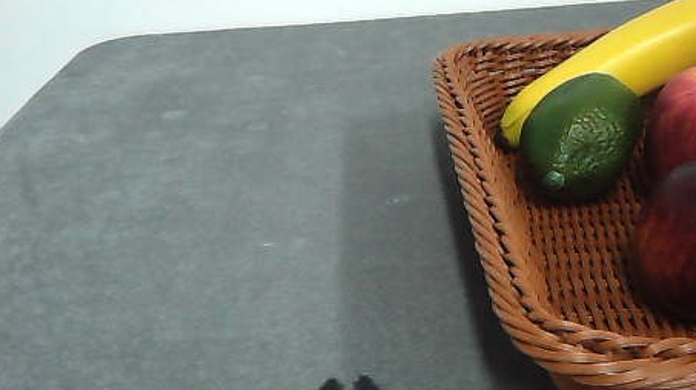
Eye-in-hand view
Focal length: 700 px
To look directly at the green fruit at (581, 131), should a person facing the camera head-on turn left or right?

left

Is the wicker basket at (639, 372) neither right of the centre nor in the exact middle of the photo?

no

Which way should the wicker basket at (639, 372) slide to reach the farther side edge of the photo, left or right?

left

